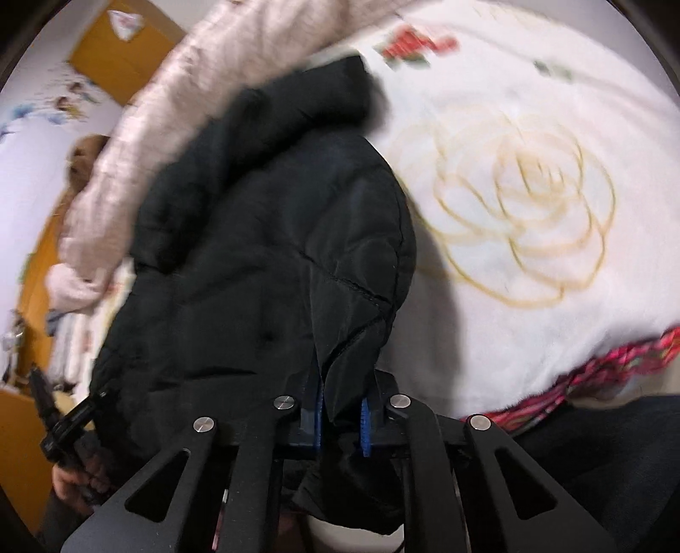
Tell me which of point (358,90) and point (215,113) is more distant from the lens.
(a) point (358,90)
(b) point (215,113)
b
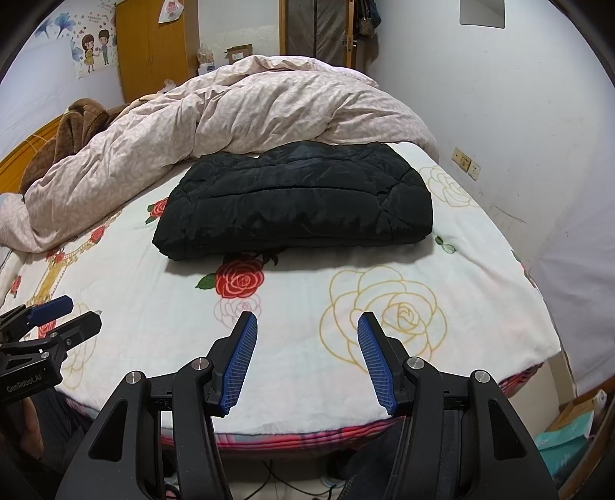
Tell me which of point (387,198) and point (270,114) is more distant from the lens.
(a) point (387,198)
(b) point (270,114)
b
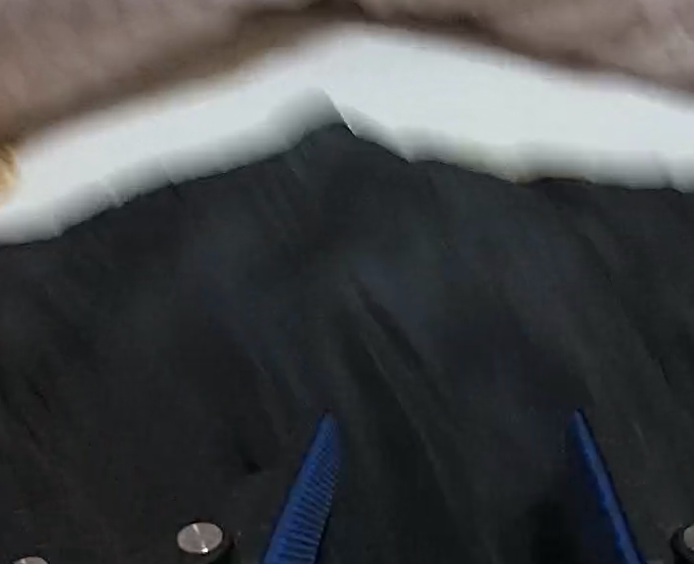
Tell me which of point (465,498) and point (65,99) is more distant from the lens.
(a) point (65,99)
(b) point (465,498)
a
